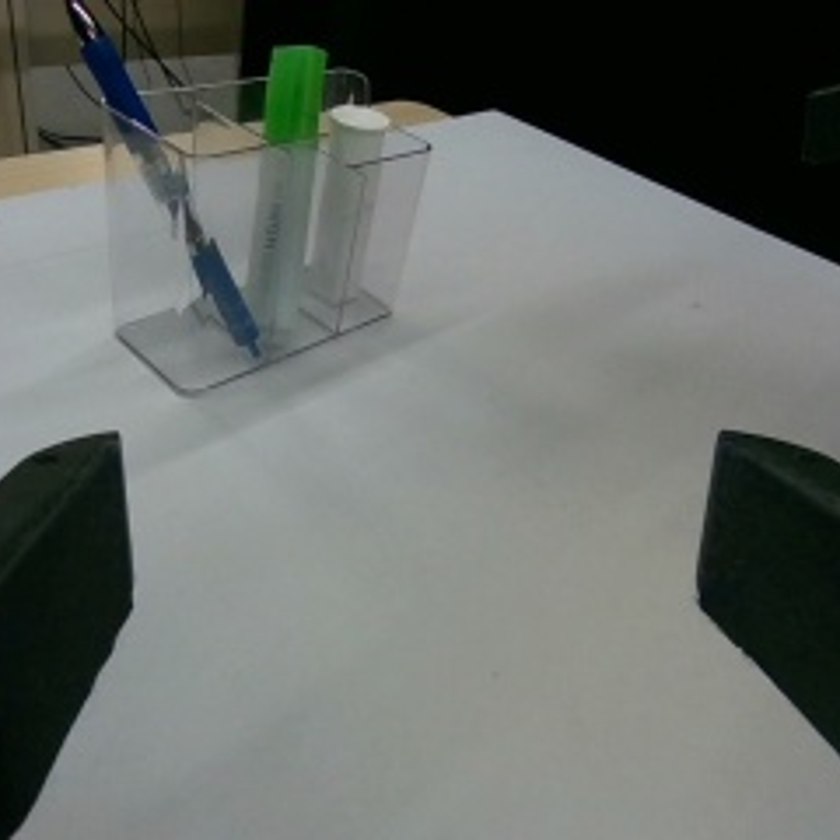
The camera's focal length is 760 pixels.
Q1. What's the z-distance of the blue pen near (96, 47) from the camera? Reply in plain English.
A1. Around 263 mm.

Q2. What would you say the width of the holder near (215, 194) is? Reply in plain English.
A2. Best guess: 132 mm.

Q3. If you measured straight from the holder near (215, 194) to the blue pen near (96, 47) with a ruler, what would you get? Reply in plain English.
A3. 68 mm

